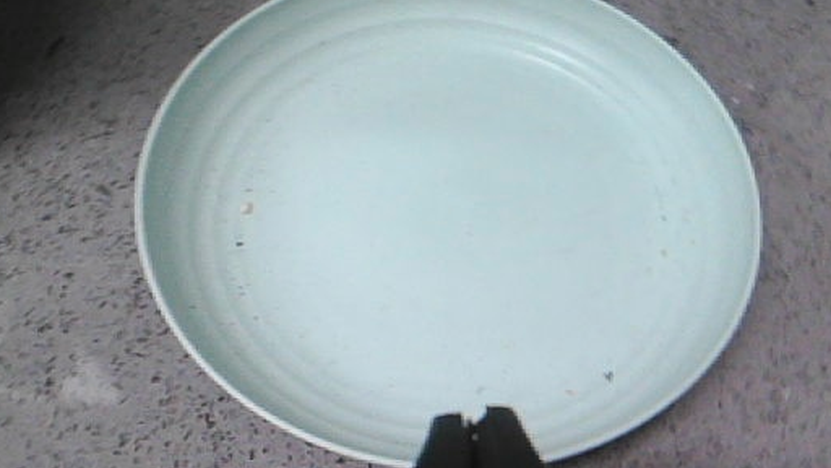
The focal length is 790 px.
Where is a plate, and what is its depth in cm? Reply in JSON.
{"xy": [443, 208], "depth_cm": 28.2}
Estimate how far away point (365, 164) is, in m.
0.29
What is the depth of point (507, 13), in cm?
31.7
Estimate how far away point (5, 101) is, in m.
0.29
